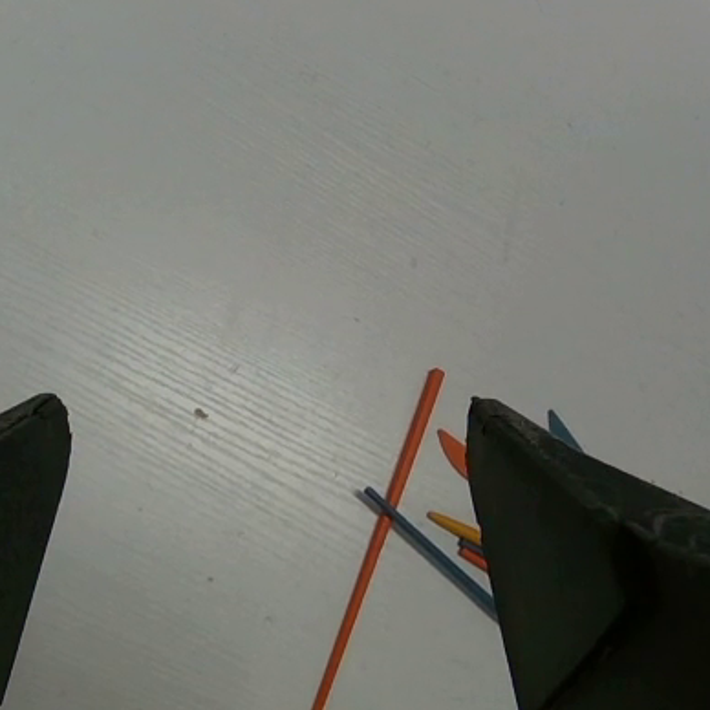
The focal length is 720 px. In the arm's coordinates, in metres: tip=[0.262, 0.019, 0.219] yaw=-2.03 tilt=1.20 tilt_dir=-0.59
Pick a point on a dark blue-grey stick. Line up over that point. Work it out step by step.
Dark blue-grey stick: pixel (410, 535)
Where the gripper would land: (137, 491)
Offset right in the picture ≈ 0.139 m
Offset up in the picture ≈ -0.019 m
Picture right, in the arm's axes = (cos(yaw), sin(yaw)) = (cos(-2.03), sin(-2.03)) = (-0.443, -0.896)
Picture up, in the arm's axes = (-sin(yaw), cos(yaw)) = (0.896, -0.443)
Move = offset right × picture right + offset up × picture up = 0.139 × (-0.443, -0.896) + (-0.019) × (0.896, -0.443) = (-0.079, -0.116) m
Goal = tip + move = (0.262, 0.019) + (-0.079, -0.116) = (0.183, -0.097) m
Length of the move = √((-0.079)² + (-0.116)²) = 0.140 m
Lined up to begin with (within 0.02 m)? 0.140 ≥ 0.02, so no
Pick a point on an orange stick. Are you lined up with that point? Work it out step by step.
Orange stick: pixel (436, 376)
Where the gripper would land: (137, 491)
Offset right in the picture ≈ 0.159 m
Offset up in the picture ≈ 0.066 m
Picture right, in the arm's axes = (cos(yaw), sin(yaw)) = (cos(-2.03), sin(-2.03)) = (-0.443, -0.896)
Picture up, in the arm's axes = (-sin(yaw), cos(yaw)) = (0.896, -0.443)
Move = offset right × picture right + offset up × picture up = 0.159 × (-0.443, -0.896) + 0.066 × (0.896, -0.443) = (-0.011, -0.172) m
Goal = tip + move = (0.262, 0.019) + (-0.011, -0.172) = (0.251, -0.153) m
Length of the move = √((-0.011)² + (-0.172)²) = 0.172 m
Lined up (within 0.02 m)? 0.172 ≥ 0.02, so no
